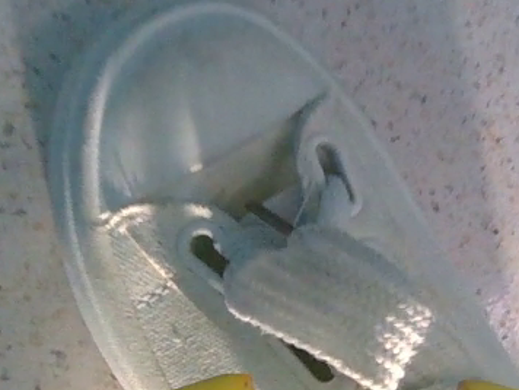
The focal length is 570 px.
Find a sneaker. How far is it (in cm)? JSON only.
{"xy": [245, 231], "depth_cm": 13.9}
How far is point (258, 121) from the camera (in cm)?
14.7
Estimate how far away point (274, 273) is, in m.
0.11
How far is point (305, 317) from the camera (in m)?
0.10
